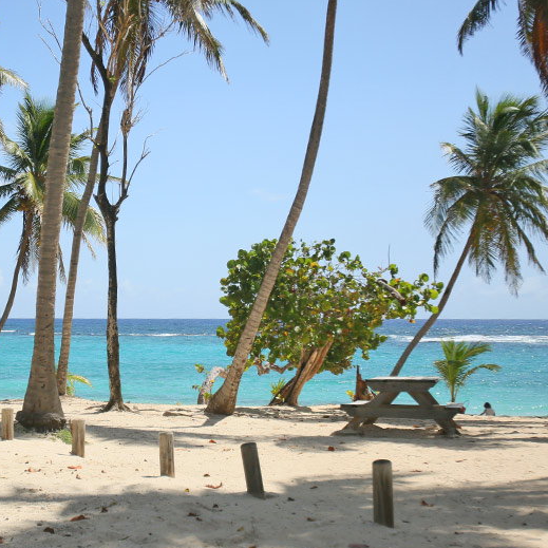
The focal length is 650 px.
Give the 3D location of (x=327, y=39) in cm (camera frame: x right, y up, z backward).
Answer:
(96, 415, -1155)

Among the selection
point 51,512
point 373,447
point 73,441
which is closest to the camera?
point 51,512

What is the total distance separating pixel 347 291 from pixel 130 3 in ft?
23.7

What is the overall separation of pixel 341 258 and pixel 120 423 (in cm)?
613

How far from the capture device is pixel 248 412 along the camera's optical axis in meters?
13.0

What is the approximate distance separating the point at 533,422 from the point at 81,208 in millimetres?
10160

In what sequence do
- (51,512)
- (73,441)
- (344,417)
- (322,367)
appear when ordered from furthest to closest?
(322,367) → (344,417) → (73,441) → (51,512)

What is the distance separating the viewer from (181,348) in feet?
193

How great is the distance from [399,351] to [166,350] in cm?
2097

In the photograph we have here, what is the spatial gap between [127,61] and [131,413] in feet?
21.6

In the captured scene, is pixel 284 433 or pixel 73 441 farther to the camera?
pixel 284 433

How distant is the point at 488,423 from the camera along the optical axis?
12.4 meters

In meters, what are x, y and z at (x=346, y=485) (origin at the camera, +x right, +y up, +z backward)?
(0.75, -2.16, -6.66)

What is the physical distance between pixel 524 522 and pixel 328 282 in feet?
30.1

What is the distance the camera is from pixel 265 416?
1262cm

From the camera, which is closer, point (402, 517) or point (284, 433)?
point (402, 517)

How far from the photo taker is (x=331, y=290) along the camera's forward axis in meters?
14.1

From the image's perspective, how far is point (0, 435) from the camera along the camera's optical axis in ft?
27.6

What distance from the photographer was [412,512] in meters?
5.60

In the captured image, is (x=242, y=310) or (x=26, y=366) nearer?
(x=242, y=310)

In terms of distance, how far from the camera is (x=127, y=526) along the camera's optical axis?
502 cm

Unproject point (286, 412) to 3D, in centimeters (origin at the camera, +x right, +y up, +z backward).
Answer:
(27, -288, -1360)

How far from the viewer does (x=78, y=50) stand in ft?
28.4
